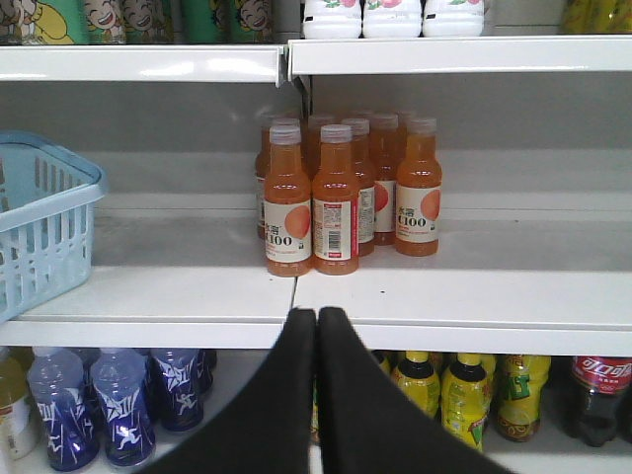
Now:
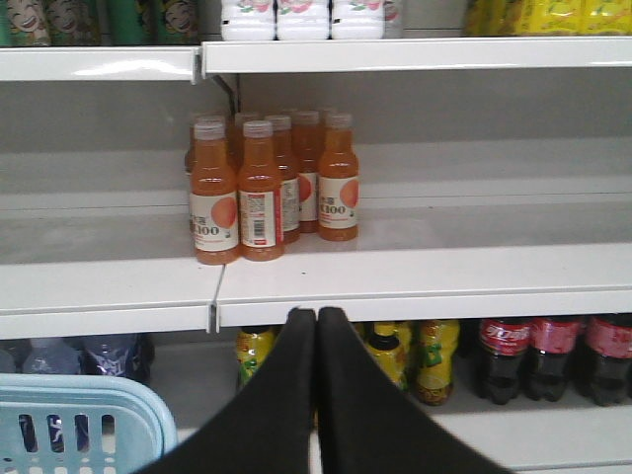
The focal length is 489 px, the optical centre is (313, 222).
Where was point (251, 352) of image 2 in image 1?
hidden
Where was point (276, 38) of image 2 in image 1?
[361, 35]
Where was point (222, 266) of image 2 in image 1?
[294, 278]
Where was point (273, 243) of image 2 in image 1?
[348, 256]
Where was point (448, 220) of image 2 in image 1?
[540, 237]
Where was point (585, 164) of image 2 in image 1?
out of view
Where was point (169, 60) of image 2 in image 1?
[251, 60]
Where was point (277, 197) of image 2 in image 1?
[355, 207]
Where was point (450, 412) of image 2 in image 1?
[536, 450]
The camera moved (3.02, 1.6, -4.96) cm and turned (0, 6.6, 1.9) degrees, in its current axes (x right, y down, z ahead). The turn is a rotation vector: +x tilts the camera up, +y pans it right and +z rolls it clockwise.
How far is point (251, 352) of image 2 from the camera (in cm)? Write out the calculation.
Same point in image 1: hidden, so can't triangulate
Estimated depth: about 76.4 cm
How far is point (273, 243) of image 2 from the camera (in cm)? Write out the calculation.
Same point in image 1: (348, 256)
Lens distortion: small
With the camera's turn undone = (348, 256) rotated by (0, -6.6, -1.9) degrees = (293, 256)
Disparity in x = 293 - 273 = 20 px
Pixels from centre = 293 - 313 = -20 px
Depth = (focal length * move right - pixels from centre * move ahead) / disparity = (489 * 3.02 - (-20) * (-4.96)) / 20 = (1476.78 - 99.2) / 20 = 1377.58 / 20 = 68.9 cm
